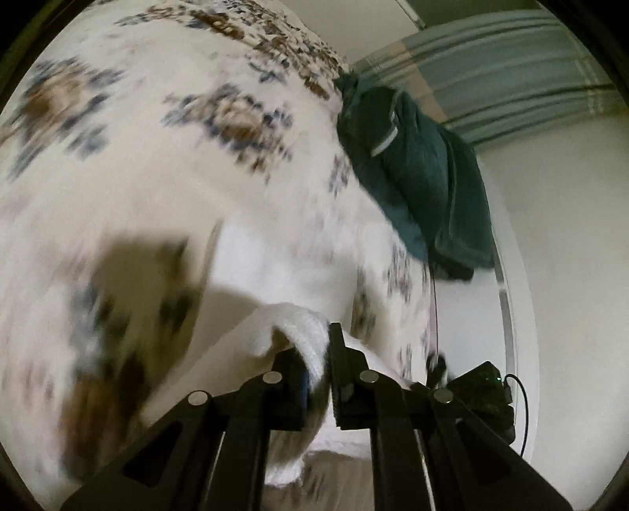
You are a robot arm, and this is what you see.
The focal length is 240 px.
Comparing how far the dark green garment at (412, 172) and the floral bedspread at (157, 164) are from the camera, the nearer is the floral bedspread.
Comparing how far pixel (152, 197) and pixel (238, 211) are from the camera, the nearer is pixel (152, 197).
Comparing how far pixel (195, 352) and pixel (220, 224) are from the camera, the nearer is pixel (195, 352).
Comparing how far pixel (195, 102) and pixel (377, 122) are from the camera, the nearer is pixel (195, 102).
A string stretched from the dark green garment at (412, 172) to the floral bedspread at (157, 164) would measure 60.3 cm.
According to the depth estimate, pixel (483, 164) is 119.7 cm from the camera.
